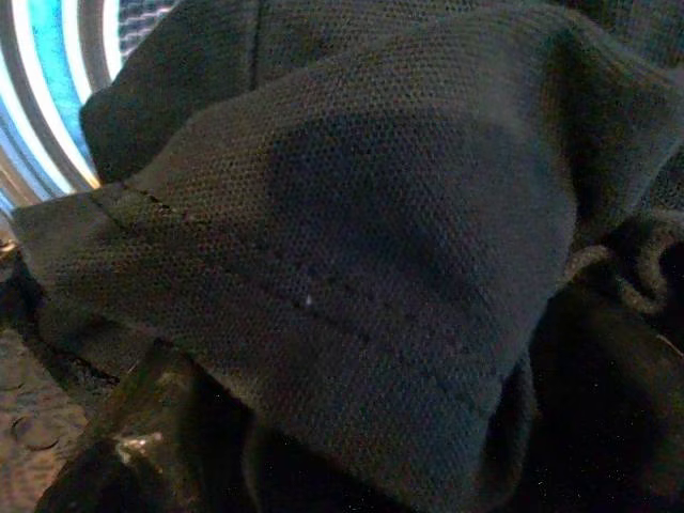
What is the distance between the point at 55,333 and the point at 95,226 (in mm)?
51

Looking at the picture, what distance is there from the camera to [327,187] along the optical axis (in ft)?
0.190

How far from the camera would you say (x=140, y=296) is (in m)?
0.064

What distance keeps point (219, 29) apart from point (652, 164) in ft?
0.248

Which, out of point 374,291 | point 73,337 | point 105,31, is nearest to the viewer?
point 374,291

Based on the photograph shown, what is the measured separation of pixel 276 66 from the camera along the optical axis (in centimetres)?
7.1

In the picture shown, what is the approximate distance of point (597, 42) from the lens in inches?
2.54

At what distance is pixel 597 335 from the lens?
71 mm

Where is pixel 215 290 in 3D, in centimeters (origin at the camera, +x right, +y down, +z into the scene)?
(-1.8, 0.5, 6.0)

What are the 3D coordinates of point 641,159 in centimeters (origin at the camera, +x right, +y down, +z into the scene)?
(4.7, -1.5, 6.9)

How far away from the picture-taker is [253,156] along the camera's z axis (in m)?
0.056

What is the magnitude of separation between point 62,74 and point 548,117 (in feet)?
1.567

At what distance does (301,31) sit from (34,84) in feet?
1.473

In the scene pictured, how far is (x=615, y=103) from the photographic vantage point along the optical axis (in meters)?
0.063

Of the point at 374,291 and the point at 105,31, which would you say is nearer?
the point at 374,291

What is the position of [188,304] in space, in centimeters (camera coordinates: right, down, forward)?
(-2.2, 0.7, 6.2)

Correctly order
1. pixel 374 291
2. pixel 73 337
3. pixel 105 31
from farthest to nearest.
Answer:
pixel 105 31
pixel 73 337
pixel 374 291

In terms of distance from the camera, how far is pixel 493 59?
61mm

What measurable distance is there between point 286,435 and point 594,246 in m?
0.060

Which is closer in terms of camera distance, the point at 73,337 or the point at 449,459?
the point at 449,459

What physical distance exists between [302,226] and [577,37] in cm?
4.8

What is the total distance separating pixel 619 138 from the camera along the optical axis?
66 mm

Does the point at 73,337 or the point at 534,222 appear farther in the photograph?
the point at 73,337
